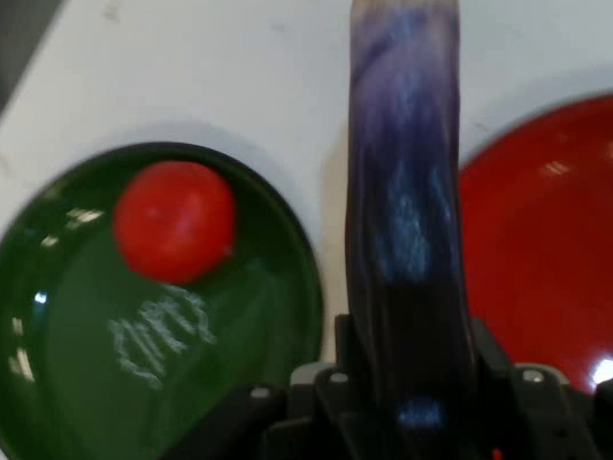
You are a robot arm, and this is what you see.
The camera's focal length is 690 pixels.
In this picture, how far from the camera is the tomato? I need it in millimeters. 385
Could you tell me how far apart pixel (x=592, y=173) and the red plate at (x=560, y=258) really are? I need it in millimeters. 51
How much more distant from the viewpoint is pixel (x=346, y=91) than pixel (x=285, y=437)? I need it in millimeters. 314
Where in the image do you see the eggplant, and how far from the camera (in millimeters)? (x=405, y=189), 153 mm
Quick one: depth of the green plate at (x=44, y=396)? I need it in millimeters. 437
